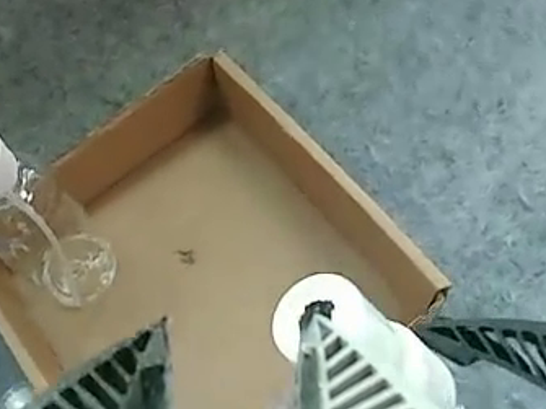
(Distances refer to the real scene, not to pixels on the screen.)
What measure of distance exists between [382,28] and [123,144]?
14.1cm

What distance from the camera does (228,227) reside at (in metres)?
0.339

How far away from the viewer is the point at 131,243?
0.340 m

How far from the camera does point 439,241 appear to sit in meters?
0.329

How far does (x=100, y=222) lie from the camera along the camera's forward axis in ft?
1.134

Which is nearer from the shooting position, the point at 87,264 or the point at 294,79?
the point at 87,264

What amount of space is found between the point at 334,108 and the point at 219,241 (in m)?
0.086

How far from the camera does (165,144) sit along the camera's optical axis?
0.356m

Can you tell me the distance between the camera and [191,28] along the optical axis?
0.388 meters

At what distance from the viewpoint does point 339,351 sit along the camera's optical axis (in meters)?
0.118

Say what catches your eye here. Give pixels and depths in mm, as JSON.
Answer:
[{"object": "cardboard box", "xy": [331, 168], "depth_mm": 298}]

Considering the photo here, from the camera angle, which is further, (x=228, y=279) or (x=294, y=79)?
(x=294, y=79)

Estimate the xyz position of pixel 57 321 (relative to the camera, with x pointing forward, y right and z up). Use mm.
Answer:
(327, -98, -54)

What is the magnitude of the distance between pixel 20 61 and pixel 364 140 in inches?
7.48

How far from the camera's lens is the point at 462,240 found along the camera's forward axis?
1.077 feet

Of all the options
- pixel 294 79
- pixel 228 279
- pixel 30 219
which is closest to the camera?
pixel 30 219

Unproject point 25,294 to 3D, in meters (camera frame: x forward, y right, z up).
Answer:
(0.334, -0.116, -0.042)

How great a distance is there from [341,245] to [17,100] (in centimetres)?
18.9
